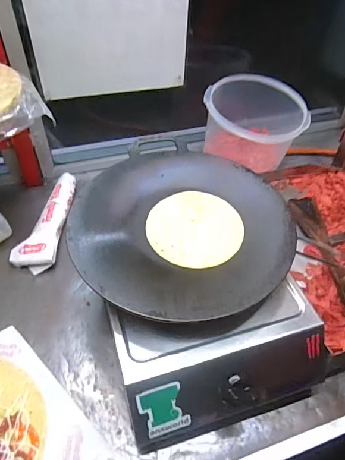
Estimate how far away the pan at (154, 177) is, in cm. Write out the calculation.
Edges: (65, 234), (295, 234)
Real size ≈ 35.5 cm
Size in the image = 295 - 65 = 230 px
Focal length ≈ 360 px
Distance from the camera = focal length · real size / size in the image = 360 · 35.5 / 230 = 55.6 cm
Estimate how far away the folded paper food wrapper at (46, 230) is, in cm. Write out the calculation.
Edges: (74, 176), (15, 266)
Real size ≈ 22.3 cm
Size in the image = √((74 - 15)² + (266 - 176)²) = 108 px
Distance from the camera = focal length · real size / size in the image = 360 · 22.3 / 108 = 74.3 cm
